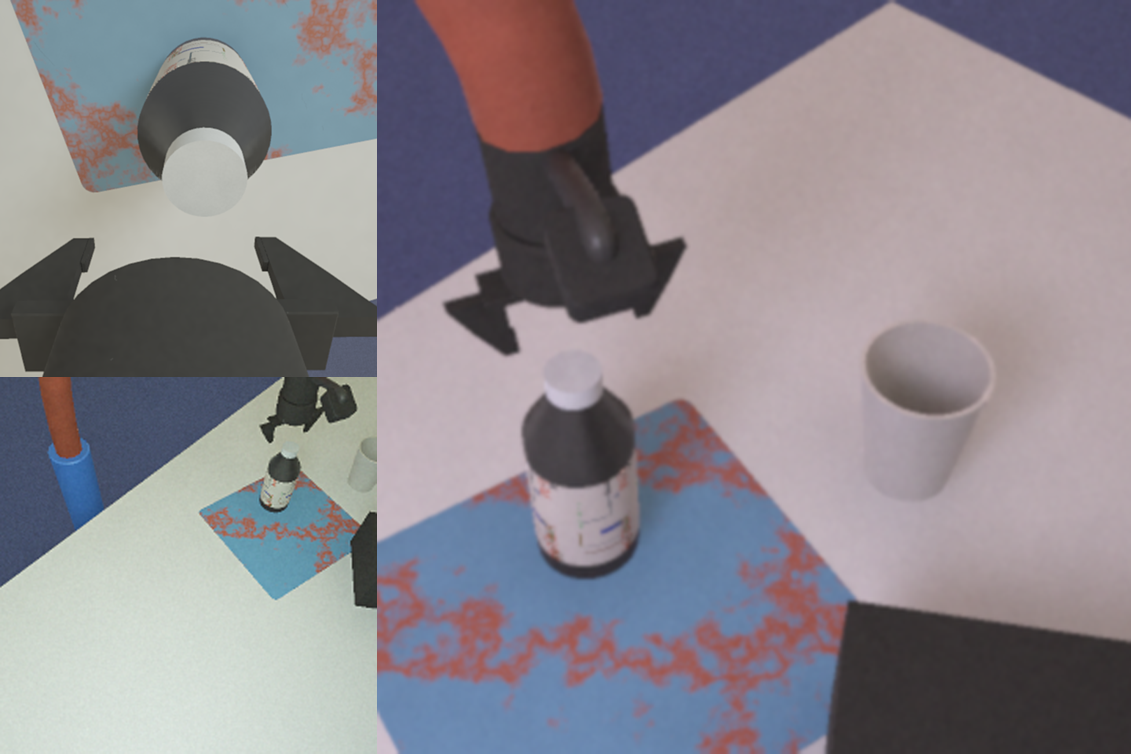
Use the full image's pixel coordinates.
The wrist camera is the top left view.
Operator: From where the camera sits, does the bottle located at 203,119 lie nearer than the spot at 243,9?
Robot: Yes.
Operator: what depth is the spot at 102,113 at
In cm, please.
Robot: 28.2 cm.
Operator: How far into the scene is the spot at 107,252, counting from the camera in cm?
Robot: 34.0 cm.
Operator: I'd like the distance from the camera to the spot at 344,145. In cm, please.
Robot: 28.9 cm.
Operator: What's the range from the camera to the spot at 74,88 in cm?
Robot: 27.4 cm.
